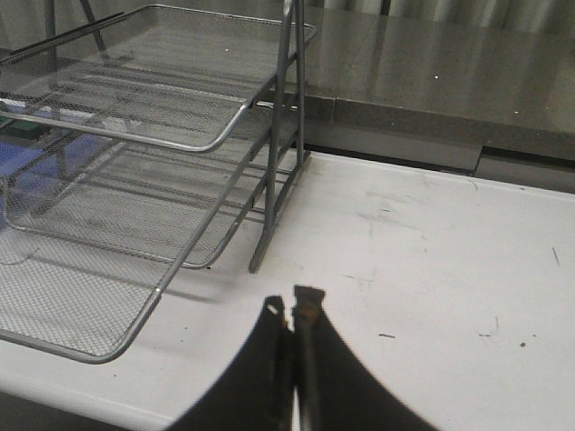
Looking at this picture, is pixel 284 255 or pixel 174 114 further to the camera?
pixel 284 255

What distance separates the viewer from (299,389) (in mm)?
89

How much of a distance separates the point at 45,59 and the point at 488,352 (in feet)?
1.79

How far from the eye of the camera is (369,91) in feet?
2.24

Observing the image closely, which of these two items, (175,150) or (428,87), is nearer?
(175,150)

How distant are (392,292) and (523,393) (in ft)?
0.47

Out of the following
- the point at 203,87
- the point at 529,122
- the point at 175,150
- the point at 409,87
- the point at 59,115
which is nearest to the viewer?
the point at 175,150

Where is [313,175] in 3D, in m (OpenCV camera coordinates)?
(0.038, -0.058, 0.657)

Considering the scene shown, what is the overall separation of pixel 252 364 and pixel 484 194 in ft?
2.09

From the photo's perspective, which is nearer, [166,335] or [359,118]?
[166,335]

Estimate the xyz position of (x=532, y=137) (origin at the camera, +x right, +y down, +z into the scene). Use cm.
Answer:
(33.4, -10.6, 61.6)

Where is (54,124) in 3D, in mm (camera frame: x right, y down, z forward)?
(-215, -84, 412)

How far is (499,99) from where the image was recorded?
685 millimetres

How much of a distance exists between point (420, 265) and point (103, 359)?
1.155ft

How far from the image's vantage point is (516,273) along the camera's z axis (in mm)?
514

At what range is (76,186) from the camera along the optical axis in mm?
588

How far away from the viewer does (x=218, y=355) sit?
0.40m

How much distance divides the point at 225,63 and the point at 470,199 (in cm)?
38.2

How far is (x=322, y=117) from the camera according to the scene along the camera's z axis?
675 millimetres

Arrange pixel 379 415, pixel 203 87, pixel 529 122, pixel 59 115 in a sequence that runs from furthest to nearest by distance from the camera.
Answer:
1. pixel 529 122
2. pixel 203 87
3. pixel 59 115
4. pixel 379 415

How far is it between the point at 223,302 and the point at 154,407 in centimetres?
12.0

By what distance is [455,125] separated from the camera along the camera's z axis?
63.3 centimetres

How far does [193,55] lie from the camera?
58.3 cm
